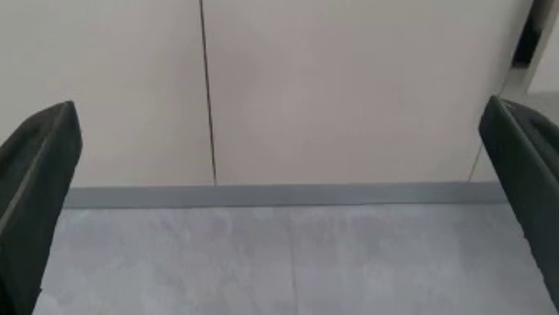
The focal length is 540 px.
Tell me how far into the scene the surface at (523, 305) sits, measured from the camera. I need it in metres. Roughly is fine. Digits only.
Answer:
0.88
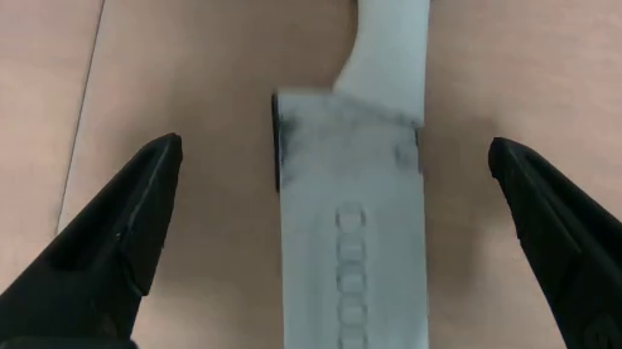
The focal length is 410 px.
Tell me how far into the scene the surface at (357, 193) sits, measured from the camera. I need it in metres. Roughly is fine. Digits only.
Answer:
0.13
